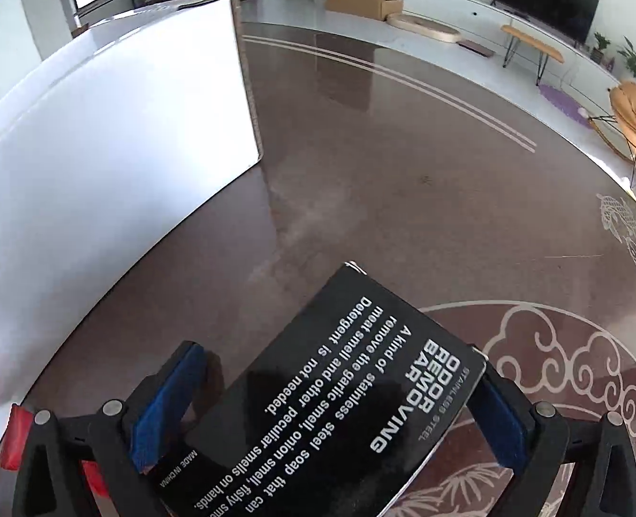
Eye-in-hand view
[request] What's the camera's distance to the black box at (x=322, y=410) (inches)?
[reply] The black box at (x=322, y=410) appears at a camera distance of 3.0 in.
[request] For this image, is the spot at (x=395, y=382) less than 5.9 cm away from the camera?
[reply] No.
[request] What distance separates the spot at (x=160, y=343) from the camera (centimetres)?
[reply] Looking through the camera, the spot at (x=160, y=343) is about 11.5 cm away.
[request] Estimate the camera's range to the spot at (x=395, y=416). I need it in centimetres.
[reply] From where the picture was taken, the spot at (x=395, y=416) is about 7.4 cm away.
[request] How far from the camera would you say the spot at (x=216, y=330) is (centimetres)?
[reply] In this image, the depth of the spot at (x=216, y=330) is roughly 11.9 cm.
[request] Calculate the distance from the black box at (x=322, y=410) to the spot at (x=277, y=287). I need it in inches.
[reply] The straight-line distance between the black box at (x=322, y=410) and the spot at (x=277, y=287) is 2.5 in.
